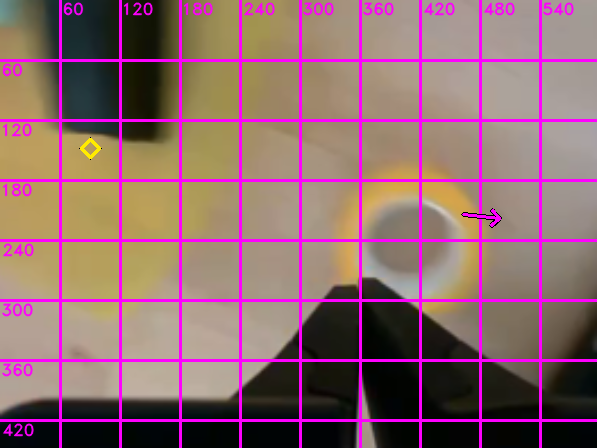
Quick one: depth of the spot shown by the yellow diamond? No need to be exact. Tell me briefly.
244 millimeters, roughly.
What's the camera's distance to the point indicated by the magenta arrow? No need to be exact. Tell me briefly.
I'd say 211 millimeters.
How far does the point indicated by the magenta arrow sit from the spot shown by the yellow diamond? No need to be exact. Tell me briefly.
Best guess: 199 millimeters.
